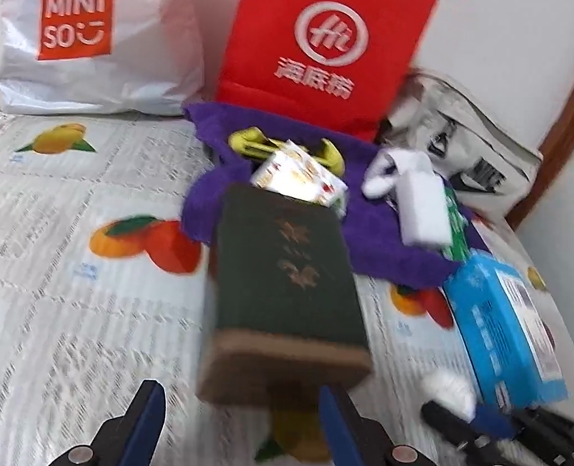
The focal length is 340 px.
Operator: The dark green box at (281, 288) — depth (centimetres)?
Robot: Around 16.1 centimetres.
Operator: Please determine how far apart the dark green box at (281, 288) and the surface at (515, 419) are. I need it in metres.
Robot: Roughly 0.179 metres in a straight line.
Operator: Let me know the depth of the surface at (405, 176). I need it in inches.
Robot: Its depth is about 14.0 inches.
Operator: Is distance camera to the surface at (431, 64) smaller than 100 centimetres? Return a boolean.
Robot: True
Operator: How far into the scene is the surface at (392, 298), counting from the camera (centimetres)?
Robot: That's 28.8 centimetres.
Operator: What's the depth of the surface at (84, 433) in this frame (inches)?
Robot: Roughly 4.9 inches from the viewpoint.
